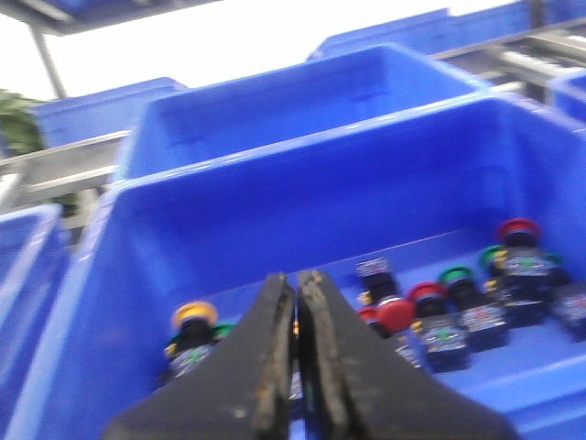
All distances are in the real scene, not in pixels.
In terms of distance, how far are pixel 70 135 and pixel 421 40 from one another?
1.17 metres

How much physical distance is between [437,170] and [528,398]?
13.12 inches

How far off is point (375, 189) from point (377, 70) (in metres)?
0.34

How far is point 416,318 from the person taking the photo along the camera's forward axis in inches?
16.64

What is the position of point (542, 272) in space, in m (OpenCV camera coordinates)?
(0.210, 0.062, 0.382)

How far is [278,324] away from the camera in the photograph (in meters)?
0.09

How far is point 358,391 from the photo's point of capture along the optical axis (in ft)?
0.20

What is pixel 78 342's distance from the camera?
295 millimetres

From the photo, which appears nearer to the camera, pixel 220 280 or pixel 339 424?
pixel 339 424

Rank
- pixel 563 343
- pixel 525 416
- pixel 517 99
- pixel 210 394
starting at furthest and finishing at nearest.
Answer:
pixel 517 99, pixel 563 343, pixel 525 416, pixel 210 394

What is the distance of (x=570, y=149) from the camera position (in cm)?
38.1

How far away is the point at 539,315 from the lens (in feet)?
1.32

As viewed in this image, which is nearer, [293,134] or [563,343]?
[563,343]

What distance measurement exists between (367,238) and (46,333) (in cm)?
34.2

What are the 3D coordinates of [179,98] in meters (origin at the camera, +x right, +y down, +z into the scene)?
(-0.185, -0.164, 0.732)

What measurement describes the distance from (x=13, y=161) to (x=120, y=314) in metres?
0.91

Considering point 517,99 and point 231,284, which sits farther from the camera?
point 231,284

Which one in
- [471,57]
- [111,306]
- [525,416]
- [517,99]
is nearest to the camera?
[525,416]

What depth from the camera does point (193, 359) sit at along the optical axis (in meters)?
0.38

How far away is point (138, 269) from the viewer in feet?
1.46

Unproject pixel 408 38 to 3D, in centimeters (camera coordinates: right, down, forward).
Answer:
(37.1, -51.7, 145.6)

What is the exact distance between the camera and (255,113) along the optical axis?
76.1 centimetres

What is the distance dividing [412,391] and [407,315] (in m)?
0.38
